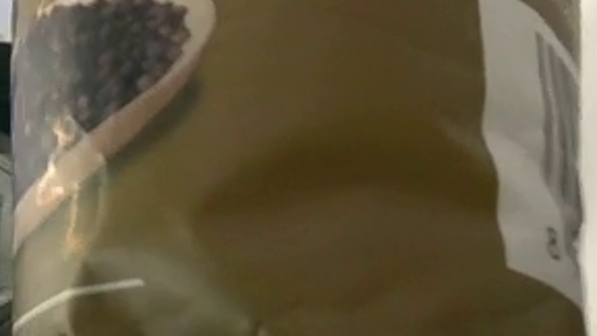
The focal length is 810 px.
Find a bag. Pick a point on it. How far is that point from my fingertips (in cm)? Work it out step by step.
Where the fingertips would meet: pixel (272, 268), depth: about 14.9 cm
Bag: pixel (299, 334), depth: about 6.7 cm
Ahead = object depth - fingertip depth = 6.7 - 14.9 = -8.2 cm
Right of the fingertips: about 0.3 cm
Down from the fingertips: about -0.5 cm
Total distance = sqrt(ahead^2 + right^2 + down^2) = sqrt((-8.2)^2 + 0.3^2 + (-0.5)^2) = 8.2 cm
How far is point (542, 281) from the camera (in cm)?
8.0
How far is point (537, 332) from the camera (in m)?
0.08
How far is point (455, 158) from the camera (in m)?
0.08
